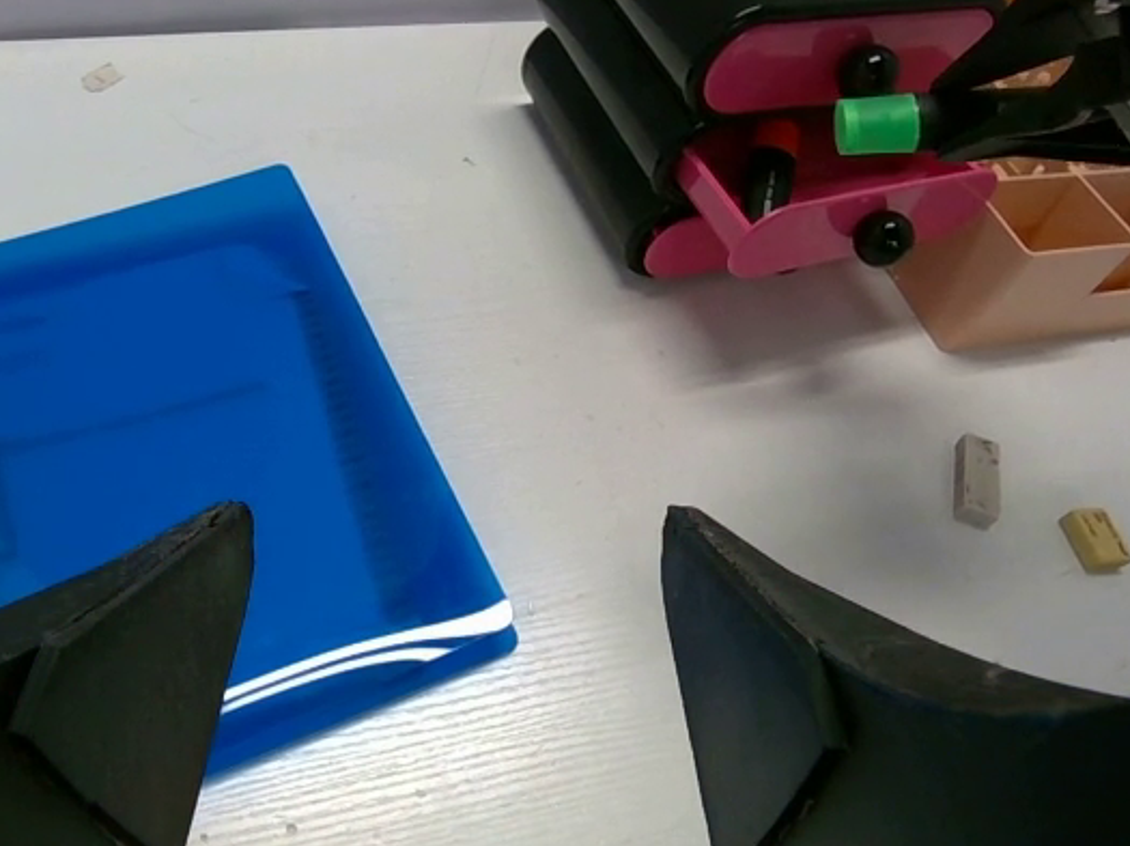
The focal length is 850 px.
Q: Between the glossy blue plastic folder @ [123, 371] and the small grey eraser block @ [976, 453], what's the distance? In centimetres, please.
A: around 47.7 cm
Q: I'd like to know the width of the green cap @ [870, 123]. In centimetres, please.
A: around 2.5 cm
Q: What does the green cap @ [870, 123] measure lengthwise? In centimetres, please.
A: around 3.6 cm
